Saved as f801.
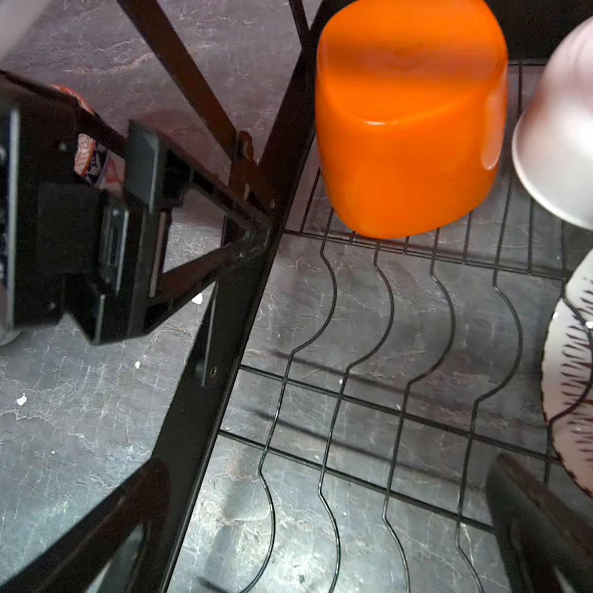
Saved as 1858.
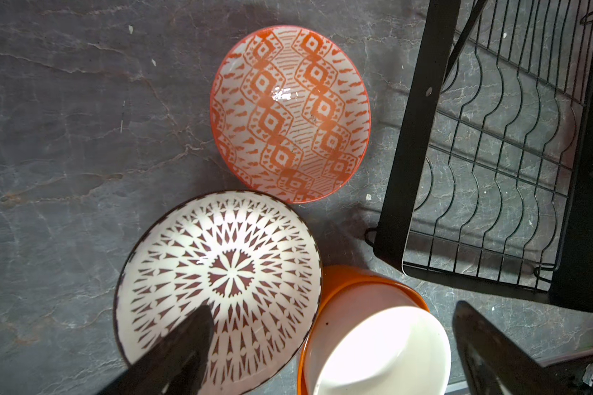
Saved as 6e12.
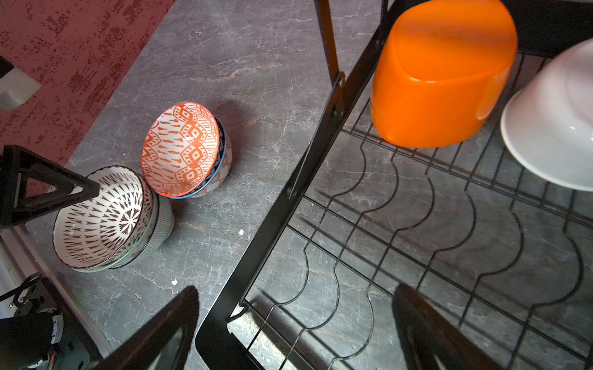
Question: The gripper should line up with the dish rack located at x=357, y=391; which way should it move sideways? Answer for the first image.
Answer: right

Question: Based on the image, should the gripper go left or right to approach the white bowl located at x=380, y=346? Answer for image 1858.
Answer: right

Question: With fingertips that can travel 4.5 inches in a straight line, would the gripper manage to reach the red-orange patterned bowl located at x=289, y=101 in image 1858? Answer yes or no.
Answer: no

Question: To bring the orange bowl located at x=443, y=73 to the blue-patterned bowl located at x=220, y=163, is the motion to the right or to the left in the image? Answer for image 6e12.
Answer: left

